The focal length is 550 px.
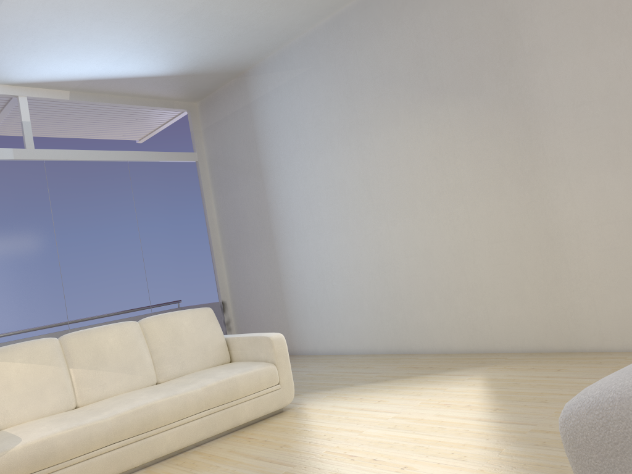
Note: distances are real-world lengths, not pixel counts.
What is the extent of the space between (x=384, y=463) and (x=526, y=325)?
2348 mm

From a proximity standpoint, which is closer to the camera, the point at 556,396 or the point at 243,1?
the point at 556,396

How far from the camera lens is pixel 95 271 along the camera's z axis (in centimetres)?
640

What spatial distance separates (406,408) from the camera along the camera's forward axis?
3538 mm

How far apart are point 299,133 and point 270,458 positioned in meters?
4.03

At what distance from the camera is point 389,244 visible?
548cm

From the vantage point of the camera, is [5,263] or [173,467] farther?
[5,263]

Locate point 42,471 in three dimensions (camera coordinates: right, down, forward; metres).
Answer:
(-1.44, 1.23, 2.87)

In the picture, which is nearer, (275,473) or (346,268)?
(275,473)

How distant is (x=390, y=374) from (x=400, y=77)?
2746mm

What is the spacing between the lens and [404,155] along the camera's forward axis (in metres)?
5.25

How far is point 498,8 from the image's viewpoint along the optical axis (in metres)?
4.46

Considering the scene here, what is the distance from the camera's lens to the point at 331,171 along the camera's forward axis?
5.96 meters

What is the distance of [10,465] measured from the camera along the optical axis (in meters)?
2.78

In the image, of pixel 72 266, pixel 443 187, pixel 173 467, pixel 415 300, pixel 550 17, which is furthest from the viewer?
pixel 72 266

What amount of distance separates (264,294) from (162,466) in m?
3.82

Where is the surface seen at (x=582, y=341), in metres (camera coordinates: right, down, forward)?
(2.05, 0.81, 4.21)

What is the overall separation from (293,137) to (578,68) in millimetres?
3182

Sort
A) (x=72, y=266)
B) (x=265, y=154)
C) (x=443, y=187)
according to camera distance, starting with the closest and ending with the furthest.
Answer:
(x=443, y=187)
(x=72, y=266)
(x=265, y=154)

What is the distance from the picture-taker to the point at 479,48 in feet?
15.1

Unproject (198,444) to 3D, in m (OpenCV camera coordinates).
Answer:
(-0.76, 1.34, 3.53)

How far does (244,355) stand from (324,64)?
129 inches

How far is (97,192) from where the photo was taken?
657cm
